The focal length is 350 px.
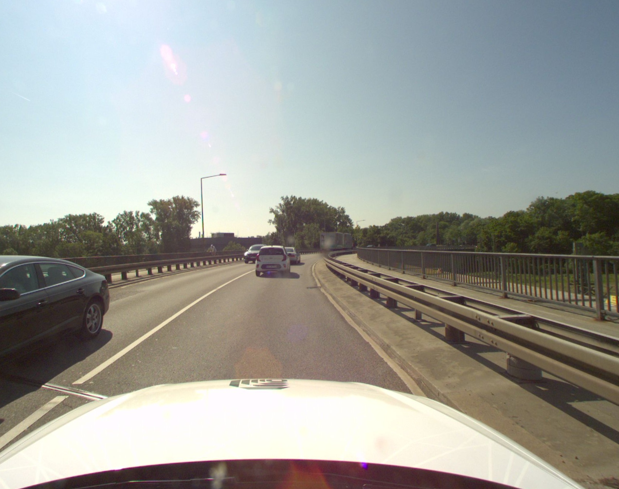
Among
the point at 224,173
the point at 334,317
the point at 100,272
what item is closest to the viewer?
the point at 100,272

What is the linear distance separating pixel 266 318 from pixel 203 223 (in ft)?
96.3

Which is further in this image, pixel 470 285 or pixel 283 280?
pixel 283 280

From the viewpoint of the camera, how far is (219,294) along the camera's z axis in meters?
10.1

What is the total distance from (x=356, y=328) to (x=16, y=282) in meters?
5.57

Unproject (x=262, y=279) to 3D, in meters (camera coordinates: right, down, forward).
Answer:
(-2.11, 1.46, 15.07)

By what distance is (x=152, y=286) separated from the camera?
12.1m

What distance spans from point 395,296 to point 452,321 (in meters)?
2.12

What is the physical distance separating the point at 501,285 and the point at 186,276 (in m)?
12.5

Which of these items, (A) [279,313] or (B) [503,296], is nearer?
(A) [279,313]

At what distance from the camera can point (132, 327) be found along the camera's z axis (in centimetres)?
596

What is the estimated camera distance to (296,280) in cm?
1465

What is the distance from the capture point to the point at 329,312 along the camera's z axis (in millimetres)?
7700

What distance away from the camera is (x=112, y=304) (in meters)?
5.99

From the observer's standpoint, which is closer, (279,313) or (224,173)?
(279,313)

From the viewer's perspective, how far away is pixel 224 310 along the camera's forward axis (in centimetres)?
773

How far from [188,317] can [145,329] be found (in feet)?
3.41

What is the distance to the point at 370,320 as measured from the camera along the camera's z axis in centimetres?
662

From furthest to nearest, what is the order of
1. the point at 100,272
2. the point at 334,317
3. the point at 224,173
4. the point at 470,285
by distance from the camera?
the point at 224,173 → the point at 470,285 → the point at 334,317 → the point at 100,272

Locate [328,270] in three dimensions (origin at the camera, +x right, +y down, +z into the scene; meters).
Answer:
(0.82, 1.31, 18.36)

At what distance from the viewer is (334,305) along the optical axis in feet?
27.5

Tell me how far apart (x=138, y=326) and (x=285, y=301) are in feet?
12.8

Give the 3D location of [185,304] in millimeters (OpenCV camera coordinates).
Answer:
(-3110, 1449, 8395)
